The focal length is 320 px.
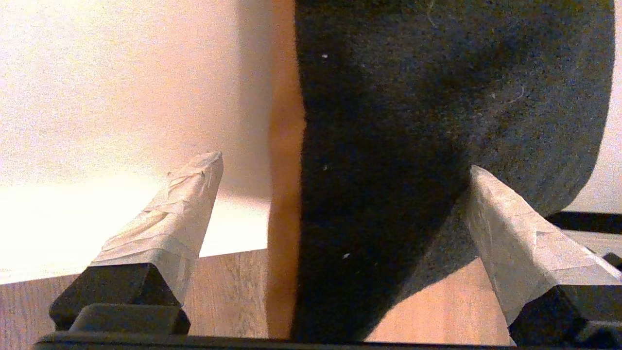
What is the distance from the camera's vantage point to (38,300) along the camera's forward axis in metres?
0.477

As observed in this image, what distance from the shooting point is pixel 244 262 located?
740 millimetres

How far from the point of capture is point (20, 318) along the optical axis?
0.468m

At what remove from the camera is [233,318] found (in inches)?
27.88

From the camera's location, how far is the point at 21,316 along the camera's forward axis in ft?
1.536

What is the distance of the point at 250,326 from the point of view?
2.399 ft

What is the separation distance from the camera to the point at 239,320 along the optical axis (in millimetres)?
717

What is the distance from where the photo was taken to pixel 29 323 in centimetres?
47.3
